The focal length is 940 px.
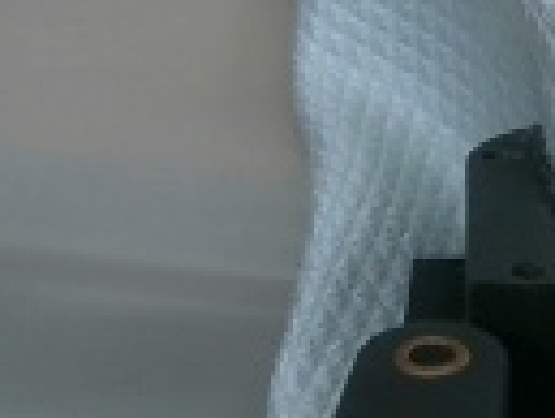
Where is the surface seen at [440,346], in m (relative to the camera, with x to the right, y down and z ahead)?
(0.013, 0.011, 0.073)

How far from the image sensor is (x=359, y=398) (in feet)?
0.23

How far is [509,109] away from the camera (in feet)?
0.33

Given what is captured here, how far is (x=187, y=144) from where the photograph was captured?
131mm

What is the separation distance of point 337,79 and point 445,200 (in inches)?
0.87

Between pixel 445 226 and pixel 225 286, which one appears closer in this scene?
pixel 445 226

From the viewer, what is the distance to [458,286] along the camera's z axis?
8.5cm

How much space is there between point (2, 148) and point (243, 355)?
0.05m

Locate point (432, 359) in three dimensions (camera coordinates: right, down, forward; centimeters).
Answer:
(1.2, 1.2, 7.3)

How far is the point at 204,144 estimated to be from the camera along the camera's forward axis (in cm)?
13.1

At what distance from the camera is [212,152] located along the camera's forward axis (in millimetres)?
130

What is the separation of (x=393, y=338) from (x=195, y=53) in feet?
0.24

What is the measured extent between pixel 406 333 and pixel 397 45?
1.95 inches

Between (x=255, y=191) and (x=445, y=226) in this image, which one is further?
(x=255, y=191)

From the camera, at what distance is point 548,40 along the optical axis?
91 mm

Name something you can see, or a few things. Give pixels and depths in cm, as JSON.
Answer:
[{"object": "white waffle-weave cloth", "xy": [501, 53], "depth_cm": 10.2}]

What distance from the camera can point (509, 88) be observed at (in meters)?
0.10
